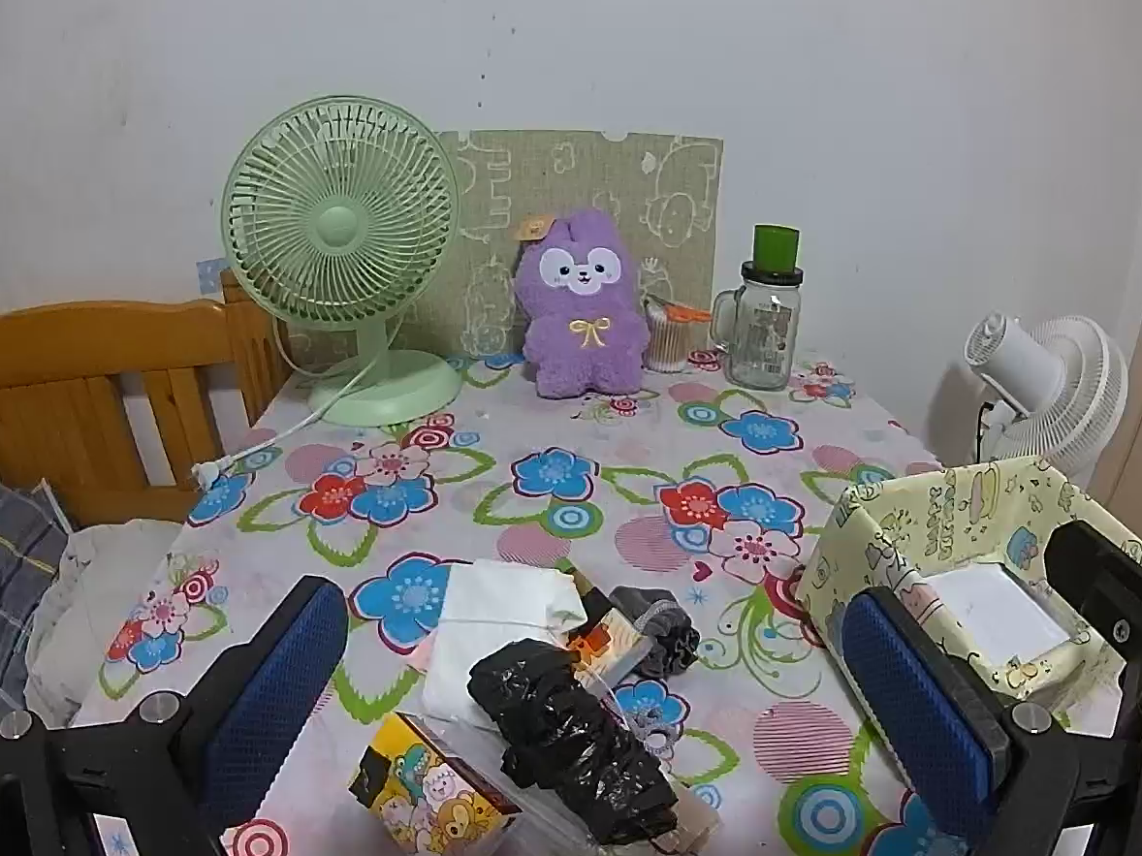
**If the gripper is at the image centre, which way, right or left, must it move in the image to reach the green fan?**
Left.

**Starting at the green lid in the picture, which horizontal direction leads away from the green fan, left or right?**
Right.

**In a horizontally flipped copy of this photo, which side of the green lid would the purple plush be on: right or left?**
Right.

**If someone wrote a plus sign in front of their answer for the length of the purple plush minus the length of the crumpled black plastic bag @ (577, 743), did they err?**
No.

